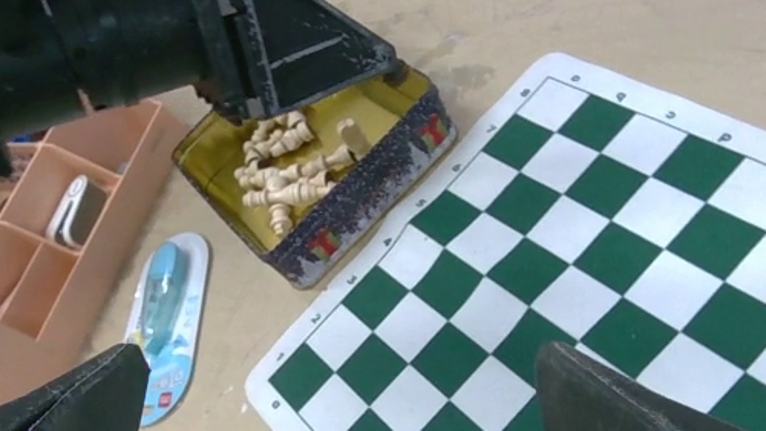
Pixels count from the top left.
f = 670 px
### How far is the board seen at (x=624, y=227) beyond where the jaws currently end, along the gripper axis (millimetres)? Answer in a sentence.
The along-axis distance from the fingertips to the board seen at (x=624, y=227) works out to 196 mm.

### Relative to the hand, does the board seen at (x=624, y=227) fall on the left or right? Answer in a sentence.
Measured against the claw, the board seen at (x=624, y=227) lies right.

